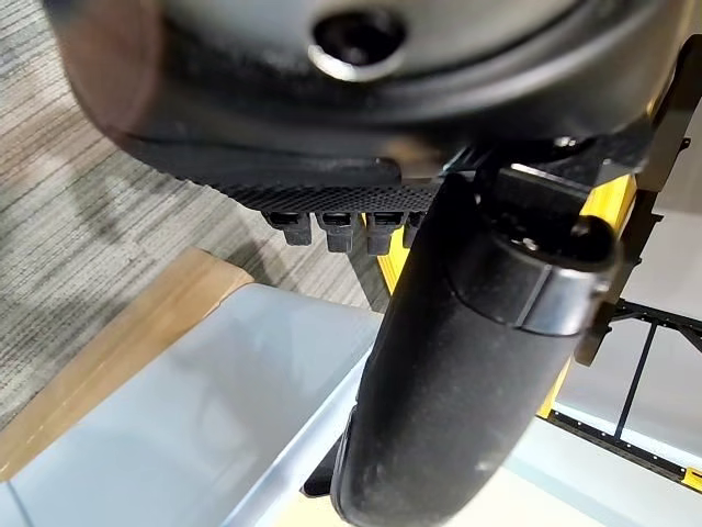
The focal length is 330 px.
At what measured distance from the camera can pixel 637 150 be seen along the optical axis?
55 millimetres

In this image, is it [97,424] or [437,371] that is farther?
[97,424]

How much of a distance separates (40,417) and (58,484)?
0.521 ft

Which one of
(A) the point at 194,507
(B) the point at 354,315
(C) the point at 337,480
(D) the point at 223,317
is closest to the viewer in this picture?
(C) the point at 337,480

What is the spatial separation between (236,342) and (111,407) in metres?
0.173

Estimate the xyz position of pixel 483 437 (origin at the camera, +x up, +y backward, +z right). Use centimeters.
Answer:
(-3.4, -7.1, 2.5)

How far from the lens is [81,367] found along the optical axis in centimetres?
48.7

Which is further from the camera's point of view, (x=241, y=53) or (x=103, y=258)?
(x=103, y=258)

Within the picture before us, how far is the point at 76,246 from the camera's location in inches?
18.61

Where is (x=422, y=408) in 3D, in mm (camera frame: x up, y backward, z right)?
(-28, -70, 11)

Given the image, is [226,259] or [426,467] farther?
[226,259]

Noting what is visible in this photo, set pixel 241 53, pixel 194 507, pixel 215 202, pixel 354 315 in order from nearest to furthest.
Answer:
pixel 241 53 < pixel 194 507 < pixel 354 315 < pixel 215 202

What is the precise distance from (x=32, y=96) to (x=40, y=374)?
14.90 inches

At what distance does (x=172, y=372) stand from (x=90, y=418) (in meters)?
0.115

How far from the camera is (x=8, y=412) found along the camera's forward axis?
0.457 metres

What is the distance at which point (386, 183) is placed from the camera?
0.216 feet

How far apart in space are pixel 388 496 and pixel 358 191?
7.8cm

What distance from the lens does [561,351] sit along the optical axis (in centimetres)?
6.2

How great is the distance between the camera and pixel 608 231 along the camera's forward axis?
0.061m

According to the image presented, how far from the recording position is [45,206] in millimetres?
438

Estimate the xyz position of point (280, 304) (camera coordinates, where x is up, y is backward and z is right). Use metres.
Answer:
(-0.035, -0.441, -0.117)

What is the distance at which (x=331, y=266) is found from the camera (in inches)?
35.30

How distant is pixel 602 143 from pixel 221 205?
2.144 ft
